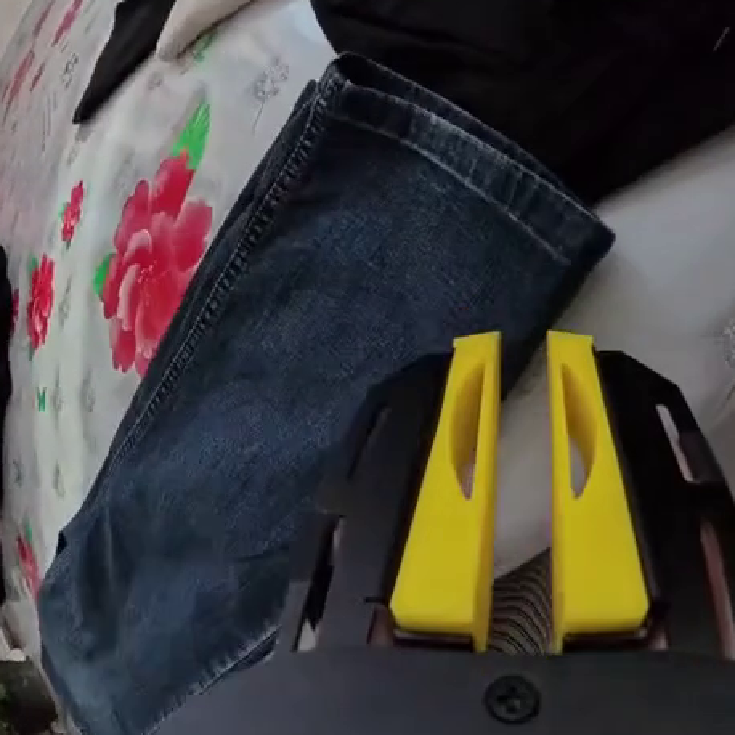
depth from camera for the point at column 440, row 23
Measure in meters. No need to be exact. 0.34m
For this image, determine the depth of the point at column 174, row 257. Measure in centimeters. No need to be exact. 58cm
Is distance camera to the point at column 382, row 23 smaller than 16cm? No
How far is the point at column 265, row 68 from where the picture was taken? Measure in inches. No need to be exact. 20in
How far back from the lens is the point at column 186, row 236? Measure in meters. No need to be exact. 0.56m
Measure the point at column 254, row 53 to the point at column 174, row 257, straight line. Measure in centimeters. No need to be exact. 28cm
